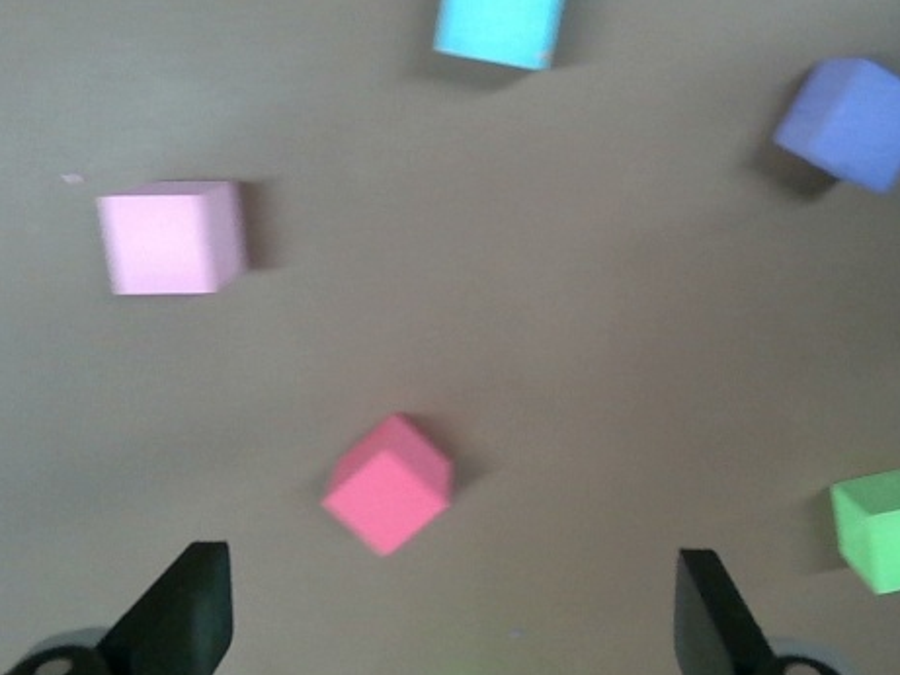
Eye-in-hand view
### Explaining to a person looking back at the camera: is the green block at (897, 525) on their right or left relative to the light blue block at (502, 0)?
left

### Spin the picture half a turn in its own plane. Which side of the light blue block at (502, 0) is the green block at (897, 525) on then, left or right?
left

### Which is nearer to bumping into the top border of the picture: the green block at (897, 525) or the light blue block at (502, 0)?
the light blue block

